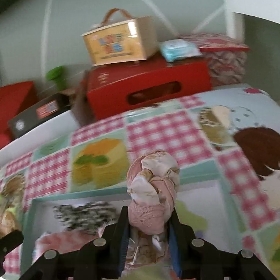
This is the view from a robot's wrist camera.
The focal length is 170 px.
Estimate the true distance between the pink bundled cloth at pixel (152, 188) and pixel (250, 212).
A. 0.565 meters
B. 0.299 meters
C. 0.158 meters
C. 0.158 meters
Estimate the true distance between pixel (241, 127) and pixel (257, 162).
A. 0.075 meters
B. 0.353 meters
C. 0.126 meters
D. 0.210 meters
A. 0.075 meters
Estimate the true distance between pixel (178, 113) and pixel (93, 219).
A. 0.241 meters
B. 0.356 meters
A. 0.241 meters
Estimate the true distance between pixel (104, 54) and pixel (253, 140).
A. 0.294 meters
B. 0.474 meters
B. 0.474 meters
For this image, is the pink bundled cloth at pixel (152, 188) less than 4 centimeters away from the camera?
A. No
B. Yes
A. No
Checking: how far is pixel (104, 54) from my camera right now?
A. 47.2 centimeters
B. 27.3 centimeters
A. 47.2 centimeters
